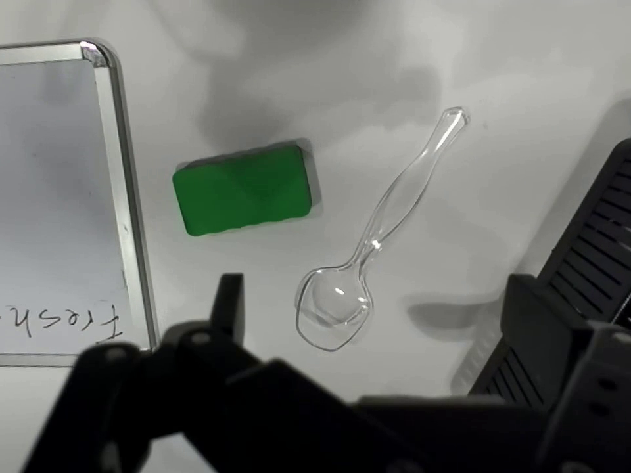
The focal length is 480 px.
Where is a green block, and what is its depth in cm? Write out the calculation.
Location: (243, 191)
Endpoints: (178, 203), (316, 174)
Apparent size = sqrt((316 - 178)^2 + (203 - 174)^2) = 141 px
True size: about 11.3 cm
Distance = focal length * true size / apparent size = 480 * 11.3 / 141 = 38.5 cm
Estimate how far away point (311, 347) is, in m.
0.428
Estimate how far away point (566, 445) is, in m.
0.073
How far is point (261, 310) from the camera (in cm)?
42.3
